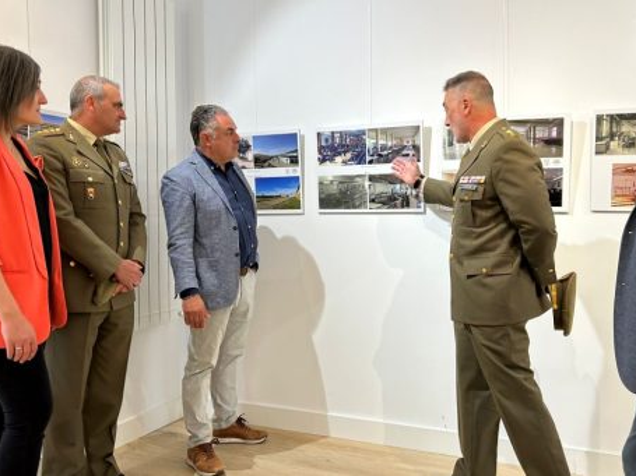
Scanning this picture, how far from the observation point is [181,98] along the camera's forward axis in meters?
3.53

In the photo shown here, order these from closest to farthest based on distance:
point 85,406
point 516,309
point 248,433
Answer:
point 516,309 < point 85,406 < point 248,433

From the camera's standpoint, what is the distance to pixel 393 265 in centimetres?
302

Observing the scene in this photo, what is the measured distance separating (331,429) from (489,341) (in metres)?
1.37

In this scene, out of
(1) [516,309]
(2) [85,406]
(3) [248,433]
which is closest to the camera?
(1) [516,309]

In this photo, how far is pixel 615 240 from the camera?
2546 millimetres

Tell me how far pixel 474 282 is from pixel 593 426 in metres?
1.05

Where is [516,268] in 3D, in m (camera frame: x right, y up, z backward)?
(0.77, -0.12, -2.17)

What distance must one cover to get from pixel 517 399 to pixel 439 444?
90 centimetres

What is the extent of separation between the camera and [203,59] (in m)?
3.50

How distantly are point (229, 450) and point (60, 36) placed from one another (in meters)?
2.24

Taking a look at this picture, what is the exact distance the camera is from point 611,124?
2.50 metres

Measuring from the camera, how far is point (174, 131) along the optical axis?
3.38 meters

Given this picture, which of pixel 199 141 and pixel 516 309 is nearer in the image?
pixel 516 309

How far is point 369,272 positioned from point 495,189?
1.07 metres

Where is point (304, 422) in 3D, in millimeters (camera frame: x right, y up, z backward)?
(-79, -1063, -3288)

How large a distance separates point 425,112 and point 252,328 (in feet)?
5.28

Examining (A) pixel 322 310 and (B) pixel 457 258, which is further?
(A) pixel 322 310

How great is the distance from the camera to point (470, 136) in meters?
2.40

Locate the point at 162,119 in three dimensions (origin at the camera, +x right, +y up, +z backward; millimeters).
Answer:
(-880, 676, -3284)

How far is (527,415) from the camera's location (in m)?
2.15

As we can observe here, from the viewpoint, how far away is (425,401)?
2969 millimetres
